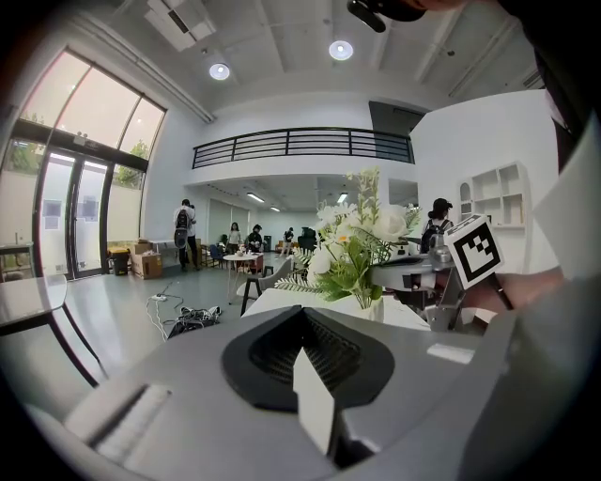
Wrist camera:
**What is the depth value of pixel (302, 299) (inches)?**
26.7 inches.

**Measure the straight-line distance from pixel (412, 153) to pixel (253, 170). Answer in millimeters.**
3991 millimeters.

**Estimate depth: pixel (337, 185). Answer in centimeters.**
398.7 centimeters.

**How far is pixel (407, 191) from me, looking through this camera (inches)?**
136.6 inches.

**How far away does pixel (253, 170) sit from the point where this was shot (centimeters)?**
318.9 centimeters.

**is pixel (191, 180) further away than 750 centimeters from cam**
Nope.

